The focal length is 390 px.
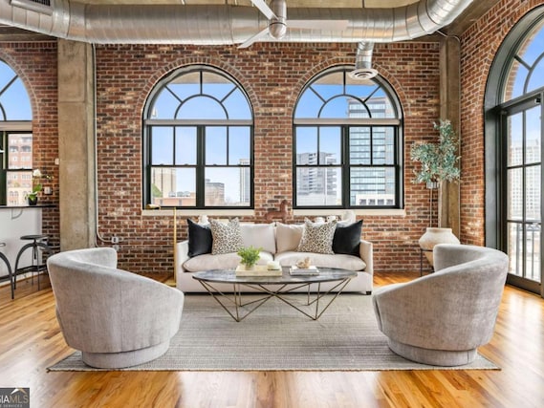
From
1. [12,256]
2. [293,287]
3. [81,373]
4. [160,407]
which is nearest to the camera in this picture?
[160,407]

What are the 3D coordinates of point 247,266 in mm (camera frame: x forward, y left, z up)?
(3763, 237, -594)

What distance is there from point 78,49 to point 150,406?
5679mm

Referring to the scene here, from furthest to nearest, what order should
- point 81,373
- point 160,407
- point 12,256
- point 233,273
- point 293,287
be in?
point 12,256 > point 293,287 > point 233,273 > point 81,373 > point 160,407

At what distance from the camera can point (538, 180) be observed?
467 centimetres

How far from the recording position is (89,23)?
4392 millimetres

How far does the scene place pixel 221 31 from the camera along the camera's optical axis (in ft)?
14.7

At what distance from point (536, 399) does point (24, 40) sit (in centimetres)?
784

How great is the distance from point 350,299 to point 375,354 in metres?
1.68

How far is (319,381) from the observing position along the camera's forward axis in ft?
8.07

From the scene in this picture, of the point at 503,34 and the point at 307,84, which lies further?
the point at 307,84

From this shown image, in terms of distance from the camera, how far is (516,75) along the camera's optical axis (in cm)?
515

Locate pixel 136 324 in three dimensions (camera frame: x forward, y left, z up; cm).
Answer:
(258, 89, -79)

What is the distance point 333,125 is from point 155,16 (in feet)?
10.5

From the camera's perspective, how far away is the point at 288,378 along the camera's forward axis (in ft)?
8.22

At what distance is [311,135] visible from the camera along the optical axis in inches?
256

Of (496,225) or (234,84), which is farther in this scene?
(234,84)

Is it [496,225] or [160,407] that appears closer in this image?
[160,407]

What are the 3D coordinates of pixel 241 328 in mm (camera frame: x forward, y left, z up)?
(3506, 272, -1107)

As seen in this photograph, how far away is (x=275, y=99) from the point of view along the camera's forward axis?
20.7ft

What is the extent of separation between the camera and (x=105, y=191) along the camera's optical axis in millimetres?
6325

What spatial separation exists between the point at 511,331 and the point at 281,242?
110 inches

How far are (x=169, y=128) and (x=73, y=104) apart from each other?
4.79ft
